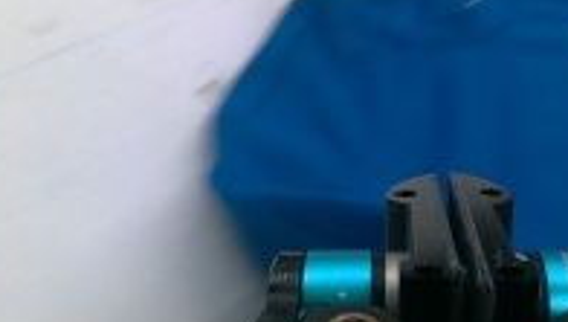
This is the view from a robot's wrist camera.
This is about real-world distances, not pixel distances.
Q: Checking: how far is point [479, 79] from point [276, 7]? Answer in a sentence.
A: That's roughly 90 millimeters.
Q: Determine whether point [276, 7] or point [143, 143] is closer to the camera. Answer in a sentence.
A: It's point [143, 143].
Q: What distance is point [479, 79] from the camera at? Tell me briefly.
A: 266 millimeters, roughly.
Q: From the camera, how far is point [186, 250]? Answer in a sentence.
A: It's about 190 millimeters away.
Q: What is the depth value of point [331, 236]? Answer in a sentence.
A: I'd say 195 millimeters.
